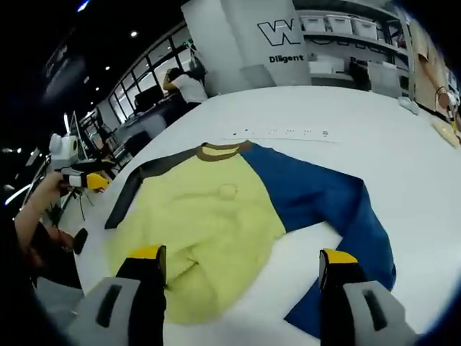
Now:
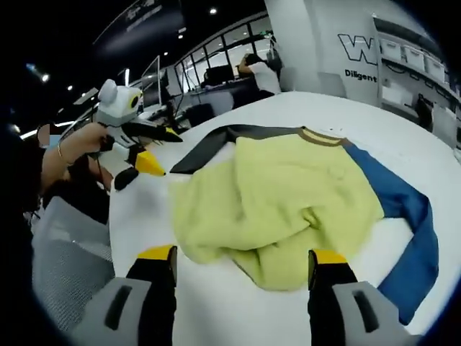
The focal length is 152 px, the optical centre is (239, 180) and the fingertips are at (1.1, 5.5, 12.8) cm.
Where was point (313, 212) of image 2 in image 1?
[193, 251]
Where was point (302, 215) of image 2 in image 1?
[185, 255]
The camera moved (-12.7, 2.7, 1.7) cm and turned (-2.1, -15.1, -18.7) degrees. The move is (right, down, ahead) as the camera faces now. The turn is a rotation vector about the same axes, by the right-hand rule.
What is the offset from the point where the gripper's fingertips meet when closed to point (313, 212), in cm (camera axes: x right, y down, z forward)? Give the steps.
Same point in image 1: (193, 251)
Lens distortion: too large to triangulate
Depth by eye ≈ 17.5 cm
Right of the camera ≈ 9.5 cm
Down from the camera ≈ 4.0 cm
From the fingertips = (right, down, depth) - fingertips = (9.5, 4.0, 17.5) - (1.1, 5.5, 12.8) = (8.4, -1.5, 4.7) cm
Between the fingers? no
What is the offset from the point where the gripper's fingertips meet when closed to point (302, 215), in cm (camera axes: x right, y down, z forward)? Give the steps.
Same point in image 1: (185, 255)
Lens distortion: too large to triangulate
Depth by eye ≈ 17.6 cm
Right of the camera ≈ 8.0 cm
Down from the camera ≈ 4.3 cm
From the fingertips = (right, down, depth) - fingertips = (8.0, 4.3, 17.6) - (1.1, 5.5, 12.8) = (6.9, -1.2, 4.8) cm
Between the fingers? no
